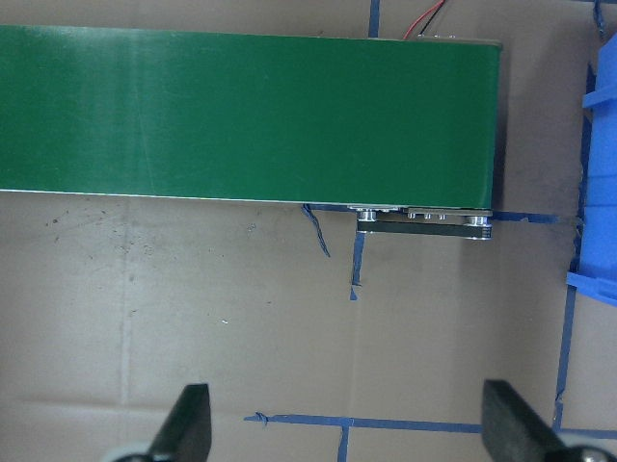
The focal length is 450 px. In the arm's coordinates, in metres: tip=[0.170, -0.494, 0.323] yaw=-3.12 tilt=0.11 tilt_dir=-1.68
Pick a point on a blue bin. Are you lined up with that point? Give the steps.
Blue bin: at (594, 279)
Going straight down, the gripper lands at: (318, 284)
Error right in the picture ~ 0.272 m
Error up in the picture ~ 0.003 m
Picture right, in the arm's axes = (cos(yaw), sin(yaw)) = (cos(-3.12), sin(-3.12)) = (-1.000, -0.022)
Picture up, in the arm's axes = (-sin(yaw), cos(yaw)) = (0.022, -1.000)
Move = error right * picture right + error up * picture up = 0.272 * (-1.000, -0.022) + 0.003 * (0.022, -1.000) = (-0.272, -0.009) m
Target = tip + move = (0.170, -0.494) + (-0.272, -0.009) = (-0.102, -0.503) m
Distance to move = sqrt((-0.272)**2 + (-0.009)**2) = 0.272 m
Lined up (within 0.02 m)? 0.272 >= 0.02, so no
